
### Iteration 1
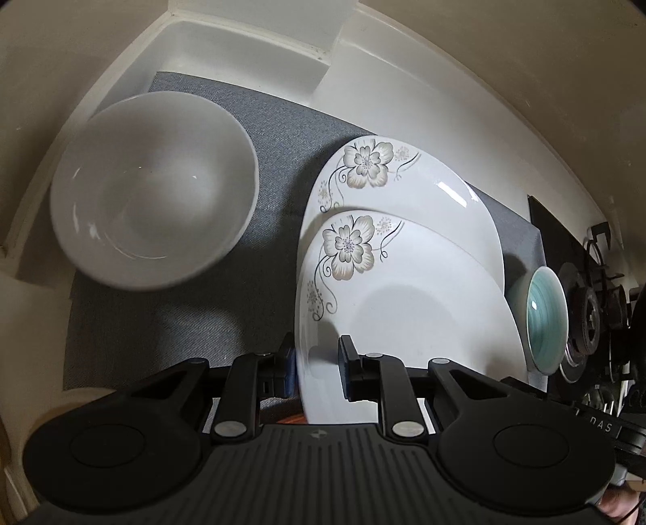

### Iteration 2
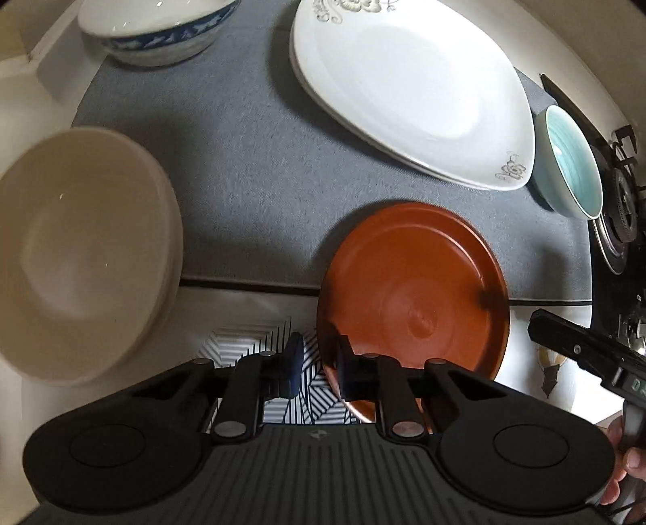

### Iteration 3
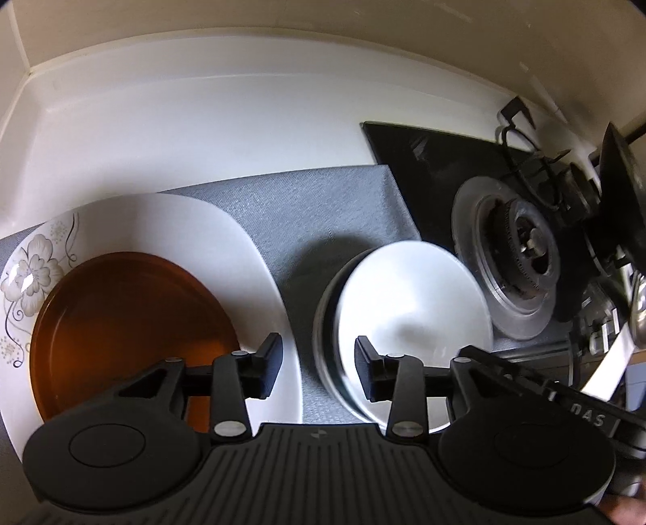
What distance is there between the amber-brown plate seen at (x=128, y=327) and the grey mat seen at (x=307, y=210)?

15.4 cm.

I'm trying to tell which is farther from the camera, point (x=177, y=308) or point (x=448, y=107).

Point (x=448, y=107).

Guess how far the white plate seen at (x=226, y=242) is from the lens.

17.5 cm.

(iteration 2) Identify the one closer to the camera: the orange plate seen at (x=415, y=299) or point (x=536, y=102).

The orange plate seen at (x=415, y=299).

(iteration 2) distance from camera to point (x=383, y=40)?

18.3 cm.

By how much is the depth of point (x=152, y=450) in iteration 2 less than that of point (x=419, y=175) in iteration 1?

17.7 cm.

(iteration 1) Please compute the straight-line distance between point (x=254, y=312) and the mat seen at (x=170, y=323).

5.1 cm.

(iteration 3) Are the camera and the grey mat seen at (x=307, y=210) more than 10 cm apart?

Yes.

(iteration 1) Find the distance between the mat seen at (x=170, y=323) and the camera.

15.7 cm.

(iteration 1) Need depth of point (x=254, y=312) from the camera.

17.8 cm.

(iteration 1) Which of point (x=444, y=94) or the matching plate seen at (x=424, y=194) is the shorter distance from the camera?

The matching plate seen at (x=424, y=194).

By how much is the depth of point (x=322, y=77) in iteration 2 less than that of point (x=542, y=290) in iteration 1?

12.3 cm.

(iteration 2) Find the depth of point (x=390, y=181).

17.5 cm.

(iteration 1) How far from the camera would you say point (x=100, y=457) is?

4.1 cm.

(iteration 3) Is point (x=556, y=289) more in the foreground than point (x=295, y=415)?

No.

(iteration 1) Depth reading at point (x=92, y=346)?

13.5 cm.

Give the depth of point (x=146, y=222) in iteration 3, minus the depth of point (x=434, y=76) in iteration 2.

-2.9 cm.

